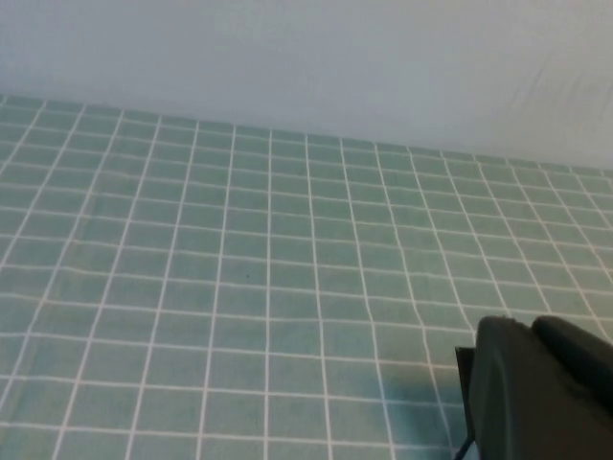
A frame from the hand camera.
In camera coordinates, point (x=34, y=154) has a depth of 66.9 cm.
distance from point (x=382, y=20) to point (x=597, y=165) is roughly 39.4 cm
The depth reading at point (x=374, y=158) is 77.6 cm.
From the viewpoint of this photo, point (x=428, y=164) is 78.5 cm away.
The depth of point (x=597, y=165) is 84.7 cm.
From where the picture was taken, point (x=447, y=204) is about 71.6 cm away.
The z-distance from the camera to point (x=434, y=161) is 79.4 cm.
